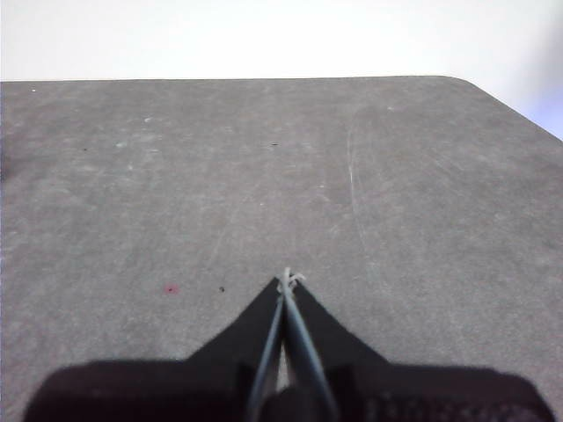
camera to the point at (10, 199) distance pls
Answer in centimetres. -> 38.0 cm
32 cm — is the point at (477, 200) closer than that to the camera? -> No
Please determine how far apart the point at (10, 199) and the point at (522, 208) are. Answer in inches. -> 19.5 in
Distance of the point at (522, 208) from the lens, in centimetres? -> 39.0 cm
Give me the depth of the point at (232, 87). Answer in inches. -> 27.1 in
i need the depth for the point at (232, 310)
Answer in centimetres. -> 27.4 cm
